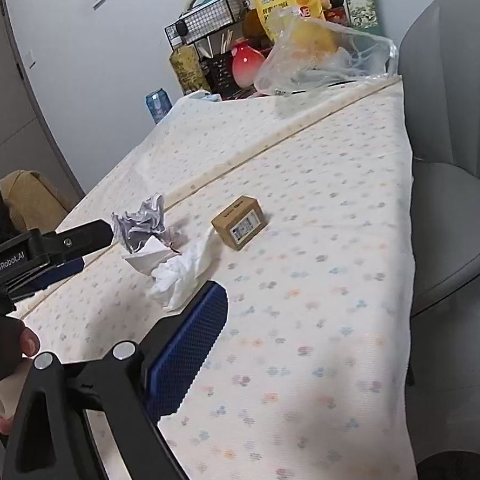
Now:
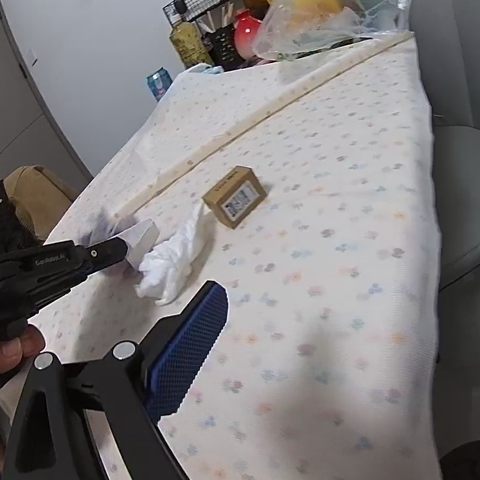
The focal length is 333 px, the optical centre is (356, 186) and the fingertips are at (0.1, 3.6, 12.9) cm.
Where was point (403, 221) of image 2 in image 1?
[385, 251]
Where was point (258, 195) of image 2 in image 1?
[260, 222]
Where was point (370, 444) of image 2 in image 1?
[356, 424]
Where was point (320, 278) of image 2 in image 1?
[315, 295]
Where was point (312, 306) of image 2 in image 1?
[309, 317]
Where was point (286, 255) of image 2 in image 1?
[286, 275]
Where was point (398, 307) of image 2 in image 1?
[380, 318]
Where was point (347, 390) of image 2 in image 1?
[337, 382]
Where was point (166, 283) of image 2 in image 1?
[173, 291]
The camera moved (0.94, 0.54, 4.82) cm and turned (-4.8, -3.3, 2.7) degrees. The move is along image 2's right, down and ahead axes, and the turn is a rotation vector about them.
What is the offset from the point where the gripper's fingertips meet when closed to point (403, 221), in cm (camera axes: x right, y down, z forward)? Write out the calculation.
Same point in image 1: (385, 251)
Lens distortion: small
Corrected for the turn = (385, 251) rotated by (4.8, 3.3, -2.7) degrees = (406, 221)
Shift in x = 406 − 403 = 3 px, too small to triangulate
Depth ≈ 22.1 cm
Right of the camera = (x − centre x) × depth ÷ focal length = (403 − 356) × 22.1 ÷ 333 = 3.1 cm
Down from the camera = (y − centre y) × depth ÷ focal length = (221 − 186) × 22.1 ÷ 333 = 2.3 cm
From the fingertips = (right, down, depth) − fingertips = (3.1, 2.3, 22.1) − (0.1, 3.6, 12.9) = (3.0, -1.3, 9.2) cm
Between the fingers? no
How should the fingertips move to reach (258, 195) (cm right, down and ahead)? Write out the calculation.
Same point in image 1: (260, 222)
Lens distortion: small
Corrected for the turn = (260, 222) rotated by (4.8, 3.3, -2.7) degrees = (282, 198)
Shift in x = 282 − 258 = 24 px
Pixels from centre = 282 − 356 = -74 px
Depth = (focal length × move right − pixels from centre × move ahead) ÷ shift = (333 × 0.94 − (-74) × 4.82) ÷ 24 = (313.02 − (-356.68)) ÷ 24 = 669.7 ÷ 24 = 27.9 cm
Right of the camera ≈ -8.5 cm
Down from the camera ≈ 0.8 cm
From the fingertips = (right, down, depth) − fingertips = (-8.5, 0.8, 27.9) − (0.1, 3.6, 12.9) = (-8.6, -2.8, 15.0) cm
Between the fingers? no
